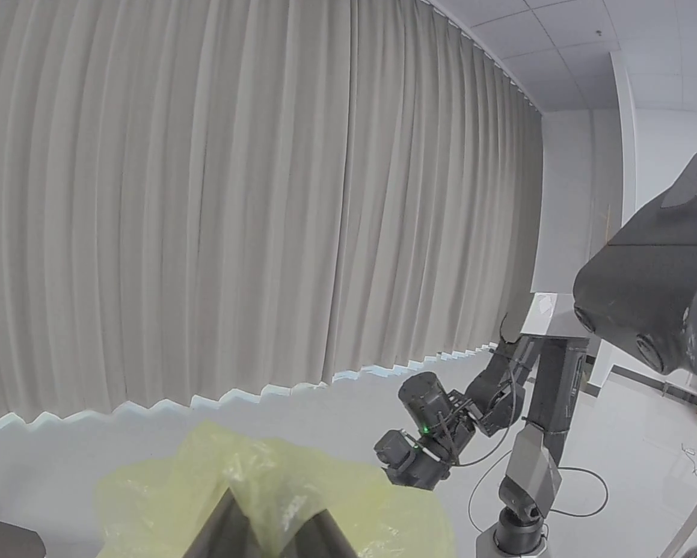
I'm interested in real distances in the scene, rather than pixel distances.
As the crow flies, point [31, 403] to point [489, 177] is 345 centimeters.
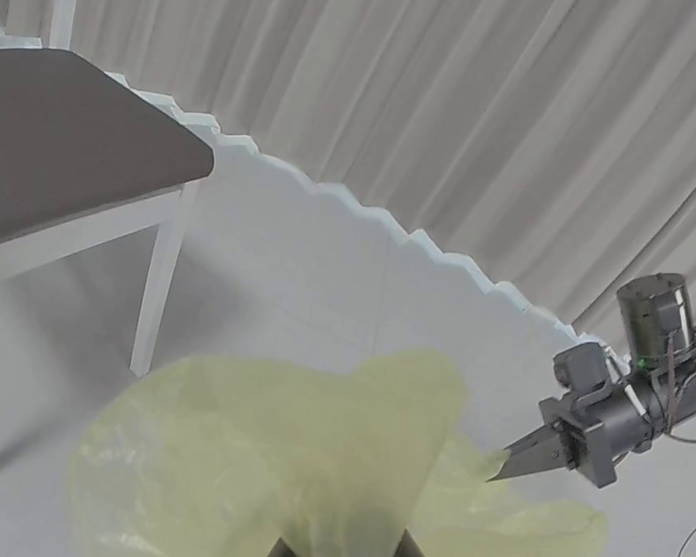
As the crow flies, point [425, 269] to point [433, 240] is 19 centimeters.
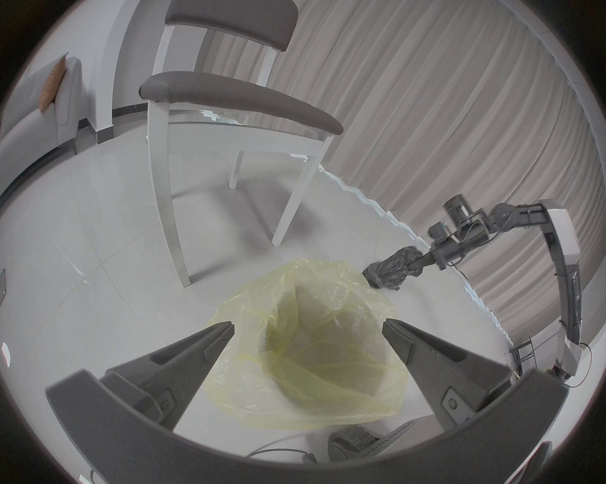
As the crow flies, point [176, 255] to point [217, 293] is 17 centimeters.
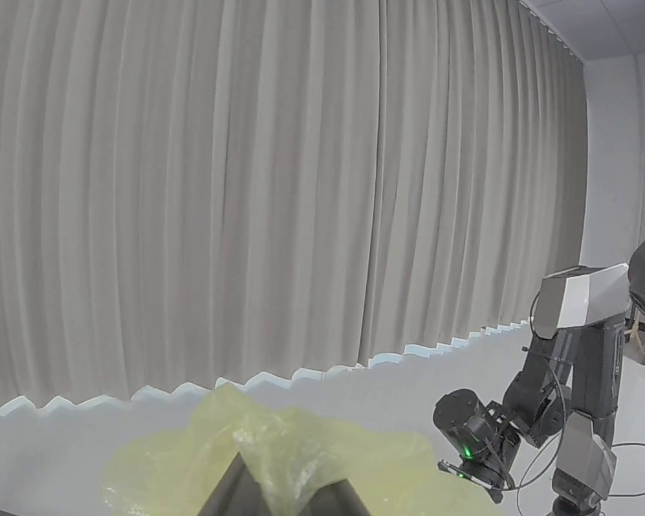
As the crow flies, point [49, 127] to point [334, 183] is 125 centimeters.
